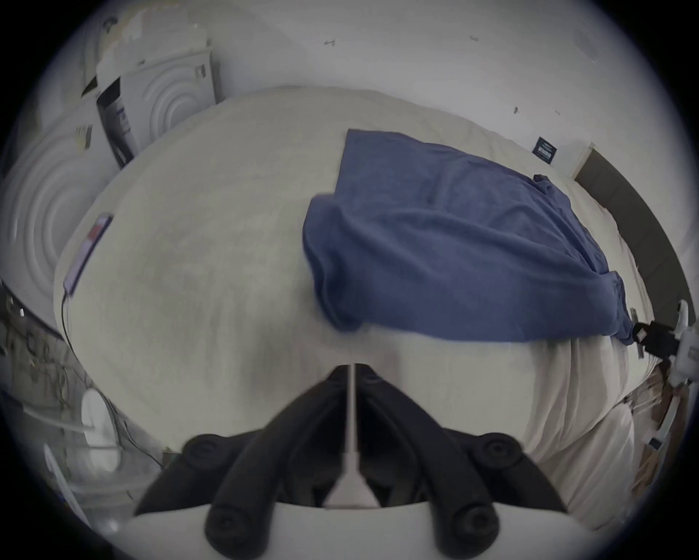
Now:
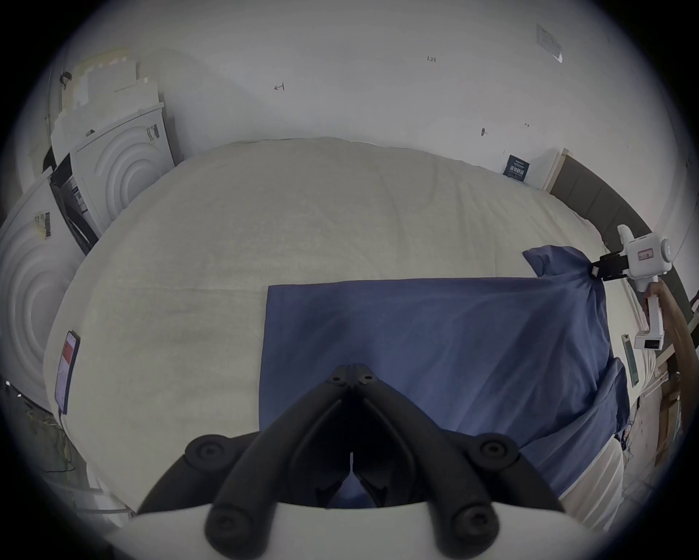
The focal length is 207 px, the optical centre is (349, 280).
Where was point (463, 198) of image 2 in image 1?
[494, 149]
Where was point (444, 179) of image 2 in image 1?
[478, 135]
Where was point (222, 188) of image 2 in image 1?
[281, 108]
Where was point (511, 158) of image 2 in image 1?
[540, 139]
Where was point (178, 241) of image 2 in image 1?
[244, 133]
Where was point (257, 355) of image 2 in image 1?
[334, 187]
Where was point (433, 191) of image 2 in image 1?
[469, 138]
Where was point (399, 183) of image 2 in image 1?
[440, 126]
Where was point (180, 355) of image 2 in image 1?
[249, 189]
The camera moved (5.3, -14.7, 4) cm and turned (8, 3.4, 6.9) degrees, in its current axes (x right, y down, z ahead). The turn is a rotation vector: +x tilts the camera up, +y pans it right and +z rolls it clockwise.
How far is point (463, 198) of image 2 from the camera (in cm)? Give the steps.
In image 1: (494, 149)
Lens distortion: too large to triangulate
Estimated depth ≈ 45.4 cm
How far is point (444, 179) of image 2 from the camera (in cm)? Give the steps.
In image 1: (478, 135)
Lens distortion: too large to triangulate
Estimated depth ≈ 52.6 cm
